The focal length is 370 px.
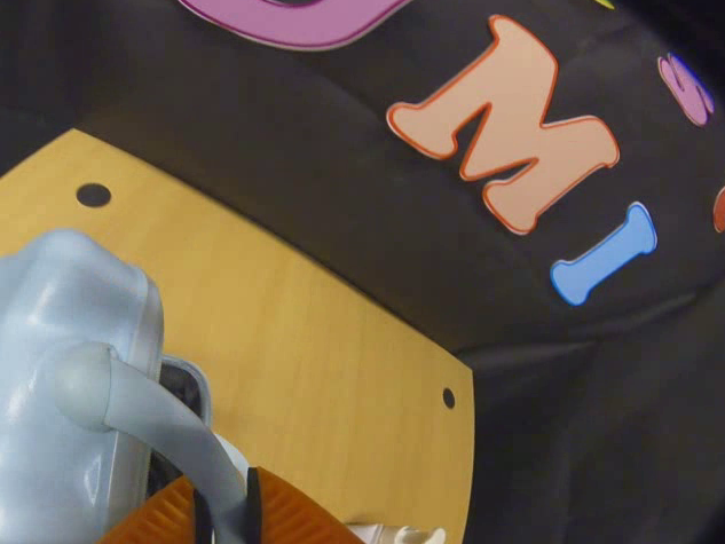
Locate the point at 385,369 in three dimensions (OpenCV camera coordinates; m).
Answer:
(0.050, 0.205, 0.677)

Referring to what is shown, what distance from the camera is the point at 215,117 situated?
47.3 cm

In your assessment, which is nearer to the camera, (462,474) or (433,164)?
(433,164)

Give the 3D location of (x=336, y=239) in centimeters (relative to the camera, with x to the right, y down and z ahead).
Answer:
(-4.6, -6.6, 66.8)

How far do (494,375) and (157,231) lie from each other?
0.920m

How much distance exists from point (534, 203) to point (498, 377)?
608mm

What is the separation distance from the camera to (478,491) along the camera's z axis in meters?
0.756

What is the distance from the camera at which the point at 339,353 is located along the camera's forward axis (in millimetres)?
607

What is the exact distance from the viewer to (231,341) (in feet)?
1.522

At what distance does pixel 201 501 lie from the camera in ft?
0.293

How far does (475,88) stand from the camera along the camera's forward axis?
0.420 m

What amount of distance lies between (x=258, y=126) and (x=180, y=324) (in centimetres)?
34.3

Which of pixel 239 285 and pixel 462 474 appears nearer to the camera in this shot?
pixel 239 285

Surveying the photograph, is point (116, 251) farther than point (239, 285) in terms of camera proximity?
No

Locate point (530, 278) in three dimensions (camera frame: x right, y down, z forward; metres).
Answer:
(0.356, 0.003, 0.710)

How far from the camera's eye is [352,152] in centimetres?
52.4

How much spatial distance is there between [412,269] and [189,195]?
43.9 centimetres

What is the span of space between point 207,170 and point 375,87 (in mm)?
314

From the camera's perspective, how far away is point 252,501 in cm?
9.6

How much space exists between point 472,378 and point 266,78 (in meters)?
0.910

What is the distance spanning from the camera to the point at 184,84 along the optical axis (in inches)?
16.71
